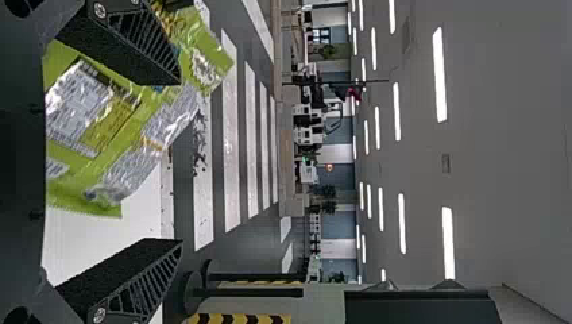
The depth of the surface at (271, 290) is 2.19 m.
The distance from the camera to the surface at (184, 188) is 2.27 m.
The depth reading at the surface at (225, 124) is 3.30 m.
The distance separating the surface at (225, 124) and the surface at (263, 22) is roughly 3.25 m.
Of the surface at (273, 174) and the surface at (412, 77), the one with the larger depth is the surface at (273, 174).
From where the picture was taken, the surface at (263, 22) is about 5.62 m away.
